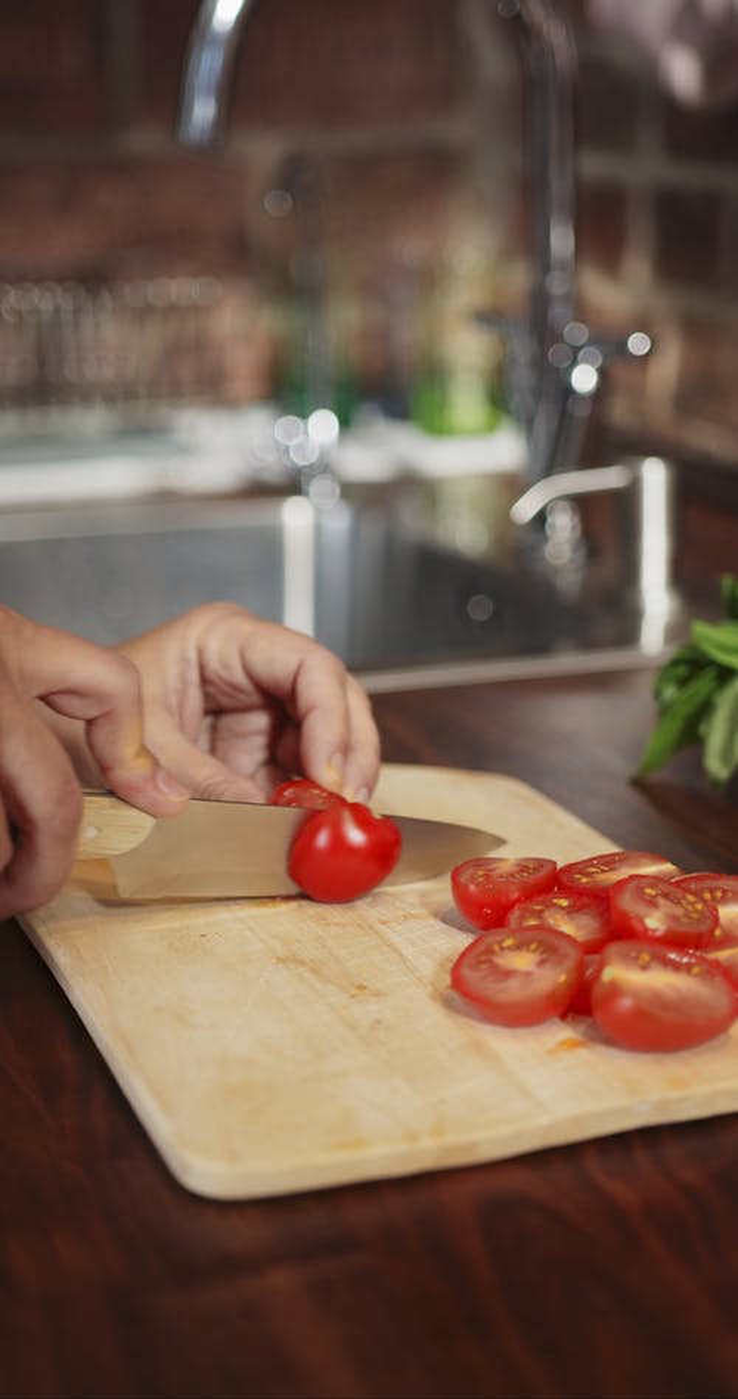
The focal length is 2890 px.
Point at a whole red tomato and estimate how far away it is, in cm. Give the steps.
Position in the image: (343, 852)
Edges: (291, 877), (394, 825)
Size in the image = sqrt((394 - 291)**2 + (877 - 825)**2) = 115 px
True size ~ 4.8 cm
Depth = focal length * true size / size in the image = 2890 * 4.8 / 115 = 120.6 cm
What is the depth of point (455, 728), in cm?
151.2
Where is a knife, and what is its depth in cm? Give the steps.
Position in the image: (239, 849)
Edges: (77, 846), (493, 849)
Size in the image = sqrt((493 - 77)**2 + (849 - 846)**2) = 416 px
True size ~ 17.6 cm
Depth = focal length * true size / size in the image = 2890 * 17.6 / 416 = 122.3 cm
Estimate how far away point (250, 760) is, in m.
1.399
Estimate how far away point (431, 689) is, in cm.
158.3
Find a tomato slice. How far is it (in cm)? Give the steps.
Position in the image: (520, 974)
Edges: (452, 979), (582, 970)
Size in the image = sqrt((582 - 452)**2 + (979 - 970)**2) = 130 px
True size ~ 5.0 cm
Depth = focal length * true size / size in the image = 2890 * 5.0 / 130 = 111.2 cm
